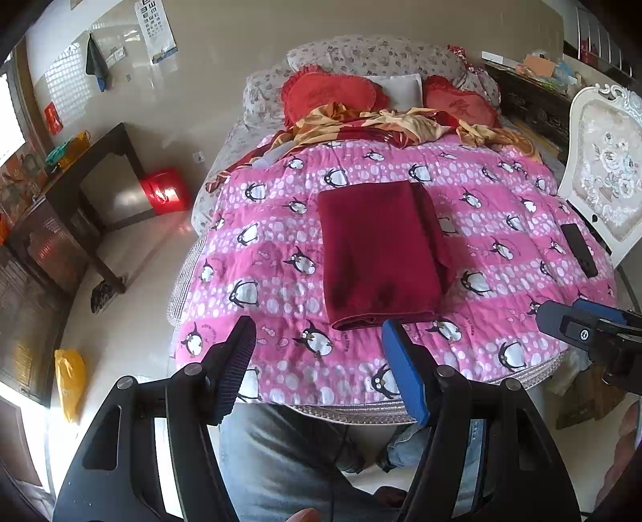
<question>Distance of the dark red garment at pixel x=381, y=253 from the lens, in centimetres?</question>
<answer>~36.9 centimetres</answer>
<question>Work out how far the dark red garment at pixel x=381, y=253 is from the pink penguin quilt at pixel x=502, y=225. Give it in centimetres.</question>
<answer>~30.0 centimetres</answer>
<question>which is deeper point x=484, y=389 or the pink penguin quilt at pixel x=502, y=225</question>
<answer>the pink penguin quilt at pixel x=502, y=225</answer>
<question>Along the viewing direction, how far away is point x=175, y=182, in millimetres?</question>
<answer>~1364 millimetres</answer>
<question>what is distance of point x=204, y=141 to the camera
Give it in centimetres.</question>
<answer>~132.5 centimetres</answer>
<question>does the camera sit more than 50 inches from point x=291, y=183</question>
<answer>no</answer>
